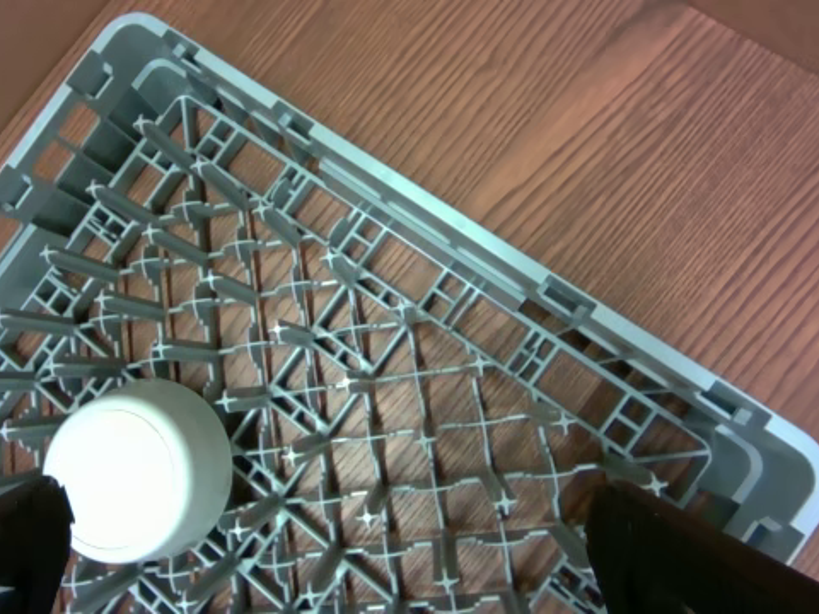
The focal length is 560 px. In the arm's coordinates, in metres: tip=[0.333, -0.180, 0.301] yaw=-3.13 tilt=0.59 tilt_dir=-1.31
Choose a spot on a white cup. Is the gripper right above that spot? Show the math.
White cup: pixel (137, 461)
Going straight down, the gripper lands at: (398, 413)
Offset right in the picture ≈ -0.149 m
Offset up in the picture ≈ -0.026 m
Picture right, in the arm's axes = (cos(yaw), sin(yaw)) = (cos(-3.13), sin(-3.13)) = (-1.000, -0.012)
Picture up, in the arm's axes = (-sin(yaw), cos(yaw)) = (0.012, -1.000)
Move = offset right × picture right + offset up × picture up = -0.149 × (-1.000, -0.012) + (-0.026) × (0.012, -1.000) = (0.149, 0.028) m
New position = tip + move = (0.333, -0.180) + (0.149, 0.028) = (0.482, -0.152) m
Length of the move = √(0.149² + 0.028²) = 0.152 m
Lined up (within 0.02 m)? 0.152 ≥ 0.02, so no
